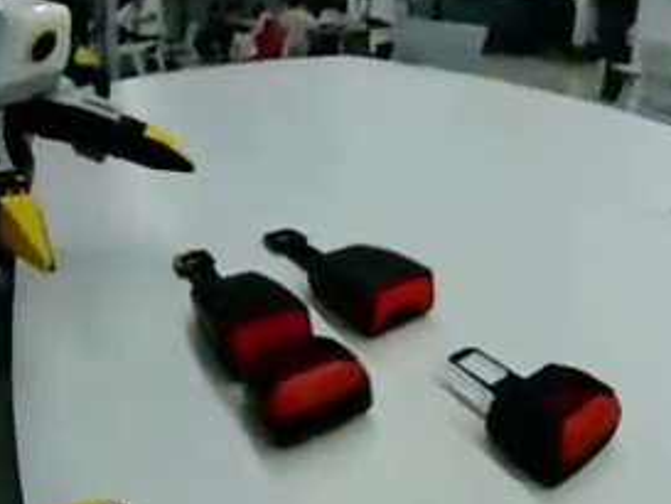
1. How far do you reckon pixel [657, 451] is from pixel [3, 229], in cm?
37.4 cm.
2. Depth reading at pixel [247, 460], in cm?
22.2 cm.
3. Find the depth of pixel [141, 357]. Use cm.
28.9 cm.
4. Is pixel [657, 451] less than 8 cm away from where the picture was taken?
Nope.
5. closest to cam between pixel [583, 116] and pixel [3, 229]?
Pixel [3, 229].
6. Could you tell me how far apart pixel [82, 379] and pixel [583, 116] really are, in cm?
95.7 cm.
